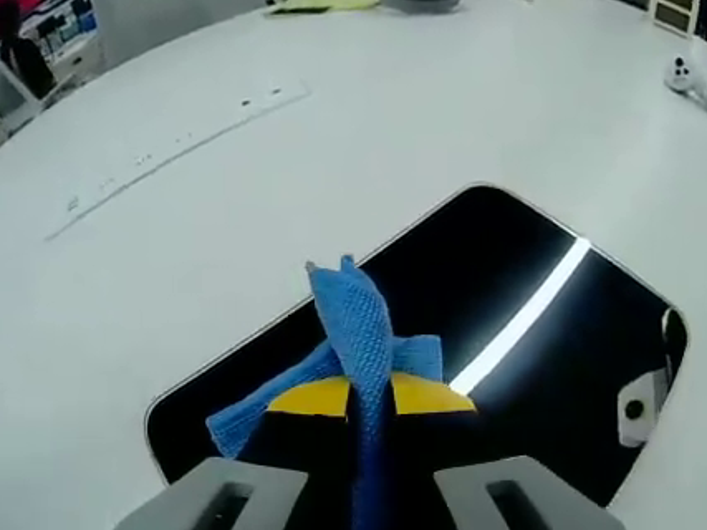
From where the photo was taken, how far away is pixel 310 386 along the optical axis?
10.0 centimetres

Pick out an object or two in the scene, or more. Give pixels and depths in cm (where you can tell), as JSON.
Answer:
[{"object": "crumpled blue woven cleaning cloth", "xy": [351, 348], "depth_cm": 11.5}, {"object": "large white round-edged table", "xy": [224, 181], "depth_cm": 23.4}, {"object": "flat rectangular black-surfaced mirror", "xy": [540, 348]}]

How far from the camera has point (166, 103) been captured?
35.3 centimetres

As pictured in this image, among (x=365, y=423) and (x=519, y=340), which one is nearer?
(x=365, y=423)

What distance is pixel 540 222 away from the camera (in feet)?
0.568

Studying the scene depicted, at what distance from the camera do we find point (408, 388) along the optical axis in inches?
3.87

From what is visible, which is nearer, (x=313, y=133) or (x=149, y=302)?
(x=149, y=302)

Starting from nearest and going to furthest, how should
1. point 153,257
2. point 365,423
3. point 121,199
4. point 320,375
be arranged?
point 365,423 < point 320,375 < point 153,257 < point 121,199

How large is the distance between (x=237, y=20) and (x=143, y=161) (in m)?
0.596

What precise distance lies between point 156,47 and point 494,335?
944mm

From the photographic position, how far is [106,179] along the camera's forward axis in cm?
26.4

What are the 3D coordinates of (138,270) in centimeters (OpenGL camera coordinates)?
(-13.5, -0.7, -19.0)

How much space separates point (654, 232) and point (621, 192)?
39mm

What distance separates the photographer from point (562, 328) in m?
0.135

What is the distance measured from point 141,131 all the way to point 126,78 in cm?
32.9

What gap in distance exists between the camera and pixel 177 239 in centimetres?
20.3

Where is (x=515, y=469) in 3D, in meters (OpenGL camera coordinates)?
(0.032, -0.043, -0.057)

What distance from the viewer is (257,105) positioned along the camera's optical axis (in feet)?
1.006
